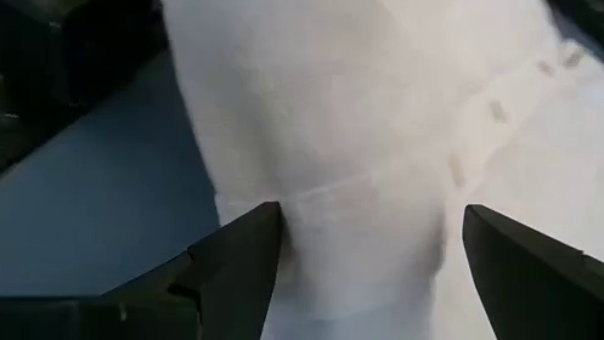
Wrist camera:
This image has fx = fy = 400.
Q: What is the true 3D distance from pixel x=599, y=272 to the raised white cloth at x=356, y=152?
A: 0.063 meters
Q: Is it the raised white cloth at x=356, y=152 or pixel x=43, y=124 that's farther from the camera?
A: Pixel x=43, y=124
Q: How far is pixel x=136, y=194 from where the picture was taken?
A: 0.145 meters
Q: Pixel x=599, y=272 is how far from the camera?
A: 0.065 meters
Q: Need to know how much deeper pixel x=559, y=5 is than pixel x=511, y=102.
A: 0.182 meters
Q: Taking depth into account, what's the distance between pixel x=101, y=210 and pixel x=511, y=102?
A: 0.230 meters
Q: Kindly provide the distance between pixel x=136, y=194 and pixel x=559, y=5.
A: 0.489 meters
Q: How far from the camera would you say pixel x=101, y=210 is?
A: 0.138 meters
